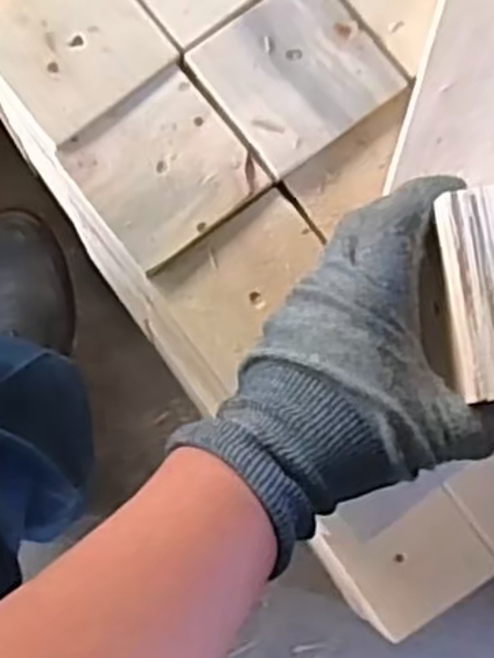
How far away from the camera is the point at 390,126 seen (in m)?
0.518

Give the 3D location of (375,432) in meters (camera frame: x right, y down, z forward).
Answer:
(0.053, 0.044, 0.390)

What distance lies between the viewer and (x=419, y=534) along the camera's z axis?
2.082ft

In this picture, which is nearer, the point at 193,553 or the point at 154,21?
the point at 193,553

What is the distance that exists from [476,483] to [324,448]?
0.297 meters

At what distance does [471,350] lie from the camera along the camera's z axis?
0.393m

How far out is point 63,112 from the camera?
49.7 cm

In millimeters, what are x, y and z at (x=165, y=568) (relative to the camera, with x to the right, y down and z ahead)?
(-30, 88, 326)

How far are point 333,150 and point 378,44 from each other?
66 mm

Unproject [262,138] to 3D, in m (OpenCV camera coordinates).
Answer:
(0.007, -0.106, 0.506)

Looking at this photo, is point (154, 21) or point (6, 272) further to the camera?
point (6, 272)

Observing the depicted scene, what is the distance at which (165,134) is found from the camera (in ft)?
1.657

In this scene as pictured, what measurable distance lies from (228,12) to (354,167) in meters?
0.116

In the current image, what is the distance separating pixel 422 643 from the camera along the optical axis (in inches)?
30.25

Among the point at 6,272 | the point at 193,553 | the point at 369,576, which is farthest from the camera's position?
the point at 6,272

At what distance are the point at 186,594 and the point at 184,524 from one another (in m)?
0.027

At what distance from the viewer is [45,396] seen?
63.5 cm

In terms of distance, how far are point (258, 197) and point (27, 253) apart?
0.298m

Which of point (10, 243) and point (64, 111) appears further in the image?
point (10, 243)

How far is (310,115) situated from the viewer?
1.667 feet

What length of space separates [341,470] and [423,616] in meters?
0.292

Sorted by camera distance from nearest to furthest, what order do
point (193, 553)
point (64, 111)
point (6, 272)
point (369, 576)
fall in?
point (193, 553)
point (64, 111)
point (369, 576)
point (6, 272)

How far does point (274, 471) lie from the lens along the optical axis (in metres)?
0.370
